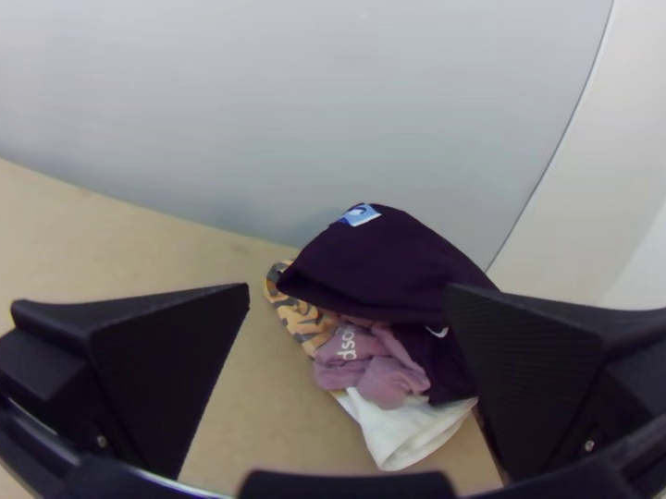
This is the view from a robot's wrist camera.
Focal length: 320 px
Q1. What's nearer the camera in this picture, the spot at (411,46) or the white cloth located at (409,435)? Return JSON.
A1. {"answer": "white cloth located at (409,435)"}

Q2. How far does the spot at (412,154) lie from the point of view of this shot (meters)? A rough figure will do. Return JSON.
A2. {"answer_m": 0.54}

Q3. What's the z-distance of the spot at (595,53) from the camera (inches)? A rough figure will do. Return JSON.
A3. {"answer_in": 17}

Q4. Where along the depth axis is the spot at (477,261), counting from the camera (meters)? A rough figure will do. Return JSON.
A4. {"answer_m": 0.74}

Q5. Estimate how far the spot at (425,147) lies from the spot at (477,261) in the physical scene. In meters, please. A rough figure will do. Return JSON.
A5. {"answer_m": 0.35}

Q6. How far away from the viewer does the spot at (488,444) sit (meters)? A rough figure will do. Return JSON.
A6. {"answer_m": 0.31}

